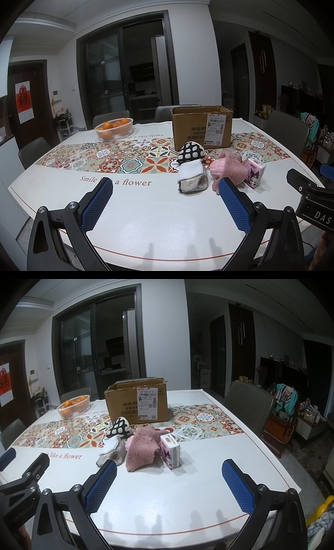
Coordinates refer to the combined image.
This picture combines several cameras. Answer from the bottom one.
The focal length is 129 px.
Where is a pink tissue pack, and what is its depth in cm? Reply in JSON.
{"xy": [170, 451], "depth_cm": 26.6}
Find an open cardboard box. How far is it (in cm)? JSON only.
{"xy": [136, 403], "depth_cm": 45.6}
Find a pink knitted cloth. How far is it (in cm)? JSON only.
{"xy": [144, 446], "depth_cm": 28.5}
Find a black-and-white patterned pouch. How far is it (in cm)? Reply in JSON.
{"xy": [120, 428], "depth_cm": 39.7}
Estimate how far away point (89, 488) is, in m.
0.064
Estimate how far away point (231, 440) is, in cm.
37.2
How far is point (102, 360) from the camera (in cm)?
318.7
